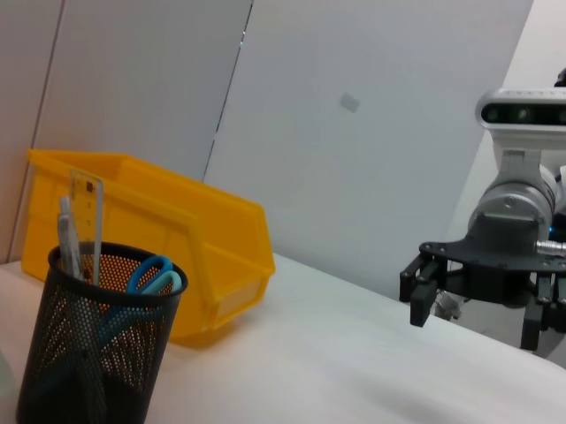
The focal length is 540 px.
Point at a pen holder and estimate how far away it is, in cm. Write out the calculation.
Location: (101, 336)
Edges: (35, 327), (163, 353)
Span in the image = √((163 − 35)² + (353 − 327)²) = 131 px
Real span ≈ 7.5 cm
Depth = focal length × real span / span in the image = 540 × 7.5 / 131 = 30.9 cm
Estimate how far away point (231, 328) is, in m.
0.544
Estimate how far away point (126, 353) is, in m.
0.311
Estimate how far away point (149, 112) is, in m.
0.681
